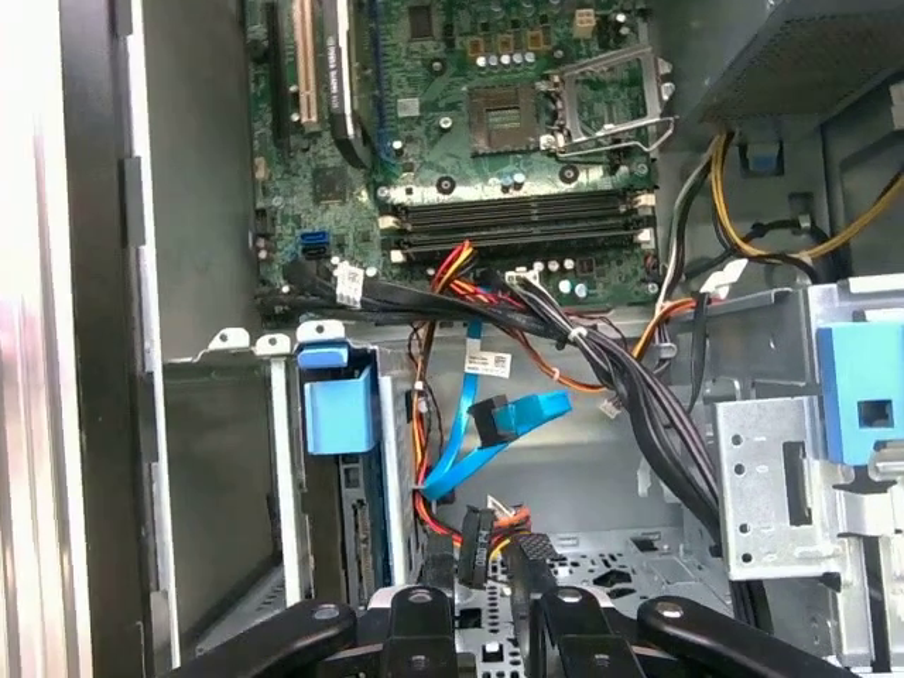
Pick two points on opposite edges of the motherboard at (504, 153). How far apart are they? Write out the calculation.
Real size ≈ 24.5 cm
Opposite edges: (254, 153), (654, 153)
Size in the image = 654 − 254 = 400 px
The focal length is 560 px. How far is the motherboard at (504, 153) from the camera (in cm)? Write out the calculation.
Distance = focal length × real size ÷ size in the image = 560 × 24.5 ÷ 400 = 34.3 cm
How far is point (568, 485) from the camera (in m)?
0.350
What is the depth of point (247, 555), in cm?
29.8
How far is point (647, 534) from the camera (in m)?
0.345
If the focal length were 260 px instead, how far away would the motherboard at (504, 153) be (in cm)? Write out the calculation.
Distance = focal length × real size ÷ size in the image = 260 × 24.5 ÷ 400 = 15.9 cm
